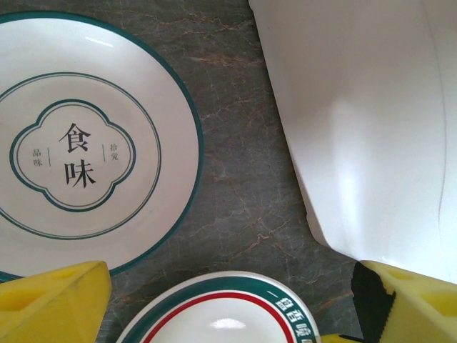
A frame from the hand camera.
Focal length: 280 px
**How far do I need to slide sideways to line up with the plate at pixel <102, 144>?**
9.2 centimeters left

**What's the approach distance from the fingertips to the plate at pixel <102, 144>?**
12.1 centimeters

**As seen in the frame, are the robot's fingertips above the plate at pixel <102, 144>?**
no

